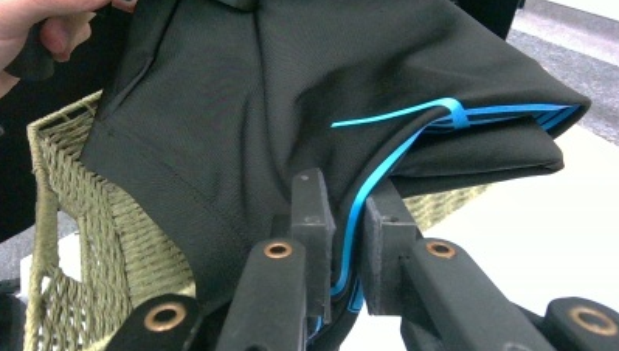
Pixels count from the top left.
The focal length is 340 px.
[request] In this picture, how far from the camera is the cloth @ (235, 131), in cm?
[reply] Around 15.5 cm.
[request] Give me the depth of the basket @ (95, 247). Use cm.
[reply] Approximately 30.0 cm.
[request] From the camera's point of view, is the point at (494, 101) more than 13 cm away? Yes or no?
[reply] No.
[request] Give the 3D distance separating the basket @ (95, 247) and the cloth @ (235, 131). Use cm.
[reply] Roughly 23.1 cm in a straight line.
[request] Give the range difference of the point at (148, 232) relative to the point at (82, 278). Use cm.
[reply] Roughly 9.2 cm farther from the camera.
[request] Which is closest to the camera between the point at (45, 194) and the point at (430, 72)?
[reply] The point at (430, 72) is closer to the camera.
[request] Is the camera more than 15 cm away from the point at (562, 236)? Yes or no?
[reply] Yes.
